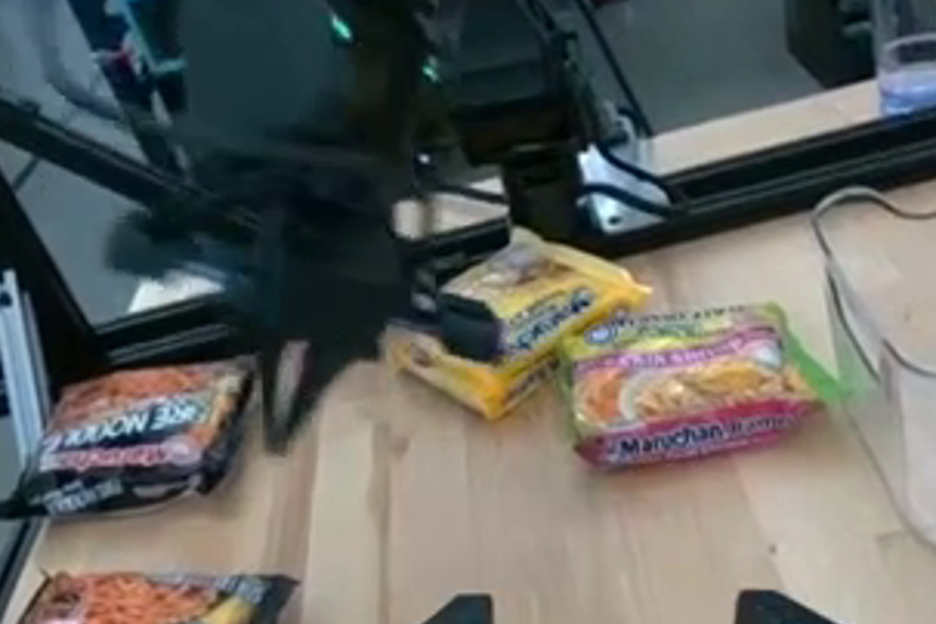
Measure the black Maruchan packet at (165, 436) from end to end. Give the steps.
True span ≈ 12.7 cm
Opposite edges: (37, 448), (240, 430)
Span in pixels = √((240 − 37)² + (448 − 430)²) = 204 px
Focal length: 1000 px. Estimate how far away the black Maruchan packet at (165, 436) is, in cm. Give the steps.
Distance from the camera = focal length × true span ÷ span in pixels = 1000 × 12.7 ÷ 204 = 62.3 cm
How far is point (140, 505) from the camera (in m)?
0.601
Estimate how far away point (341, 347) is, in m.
0.449
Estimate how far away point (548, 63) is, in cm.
61.4
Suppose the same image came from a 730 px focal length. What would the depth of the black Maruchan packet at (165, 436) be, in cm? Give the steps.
Distance from the camera = focal length × true span ÷ span in pixels = 730 × 12.7 ÷ 204 = 45.4 cm
